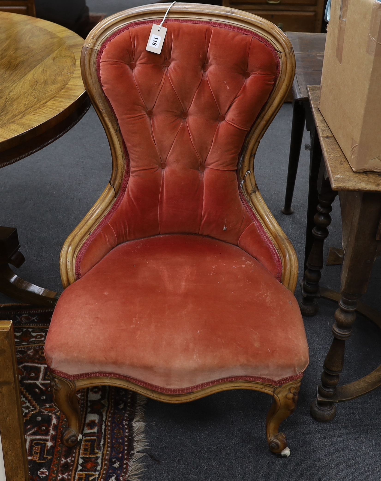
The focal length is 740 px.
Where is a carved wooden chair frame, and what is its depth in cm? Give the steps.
Position in the image: (249, 192)
Edges: (175, 400), (192, 3)
Span in the image = √((192 − 175)² + (400 − 3)²) = 397 px
Physical span ≈ 90.8 cm
Depth = focal length × physical span / span in the image = 740 × 90.8 / 397 = 169.2 cm
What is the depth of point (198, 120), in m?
1.75
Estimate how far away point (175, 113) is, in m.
1.75
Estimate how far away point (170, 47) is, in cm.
168.7
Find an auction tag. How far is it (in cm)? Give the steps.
Position in the image: (156, 39)
Edges: (153, 52), (160, 25)
Span in the image = √((160 − 153)² + (52 − 25)²) = 28 px
Physical span ≈ 6.2 cm
Depth = focal length × physical span / span in the image = 740 × 6.2 / 28 = 163.9 cm
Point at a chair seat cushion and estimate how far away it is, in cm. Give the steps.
Position in the image: (177, 317)
Edges: (52, 317), (302, 321)
Span in the image = √((302 − 52)² + (321 − 317)²) = 250 px
Physical span ≈ 53.9 cm
Depth = focal length × physical span / span in the image = 740 × 53.9 / 250 = 159.5 cm
